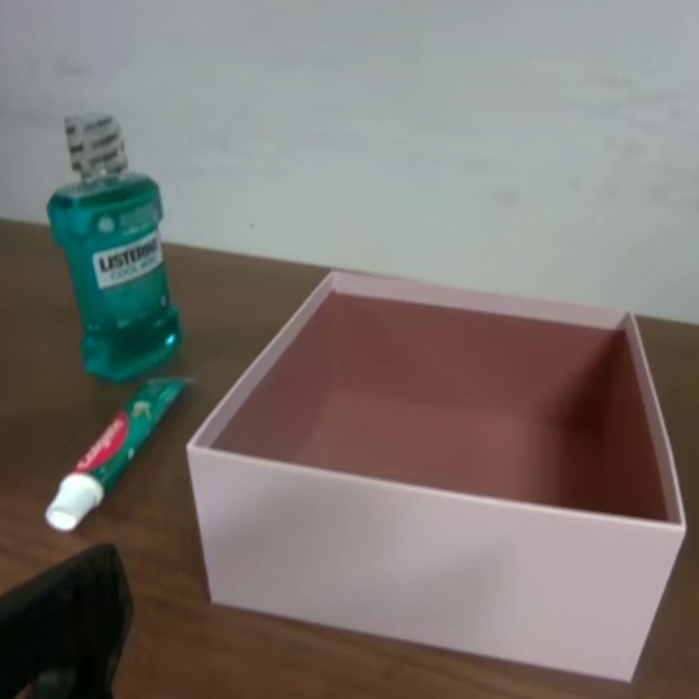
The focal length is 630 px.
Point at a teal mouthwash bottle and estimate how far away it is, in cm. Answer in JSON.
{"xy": [107, 206], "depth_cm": 40.1}
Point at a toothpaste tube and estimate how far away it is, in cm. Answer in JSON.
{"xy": [98, 472], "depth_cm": 33.8}
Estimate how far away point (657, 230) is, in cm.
57.2
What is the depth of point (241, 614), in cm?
28.7
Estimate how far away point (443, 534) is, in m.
0.253
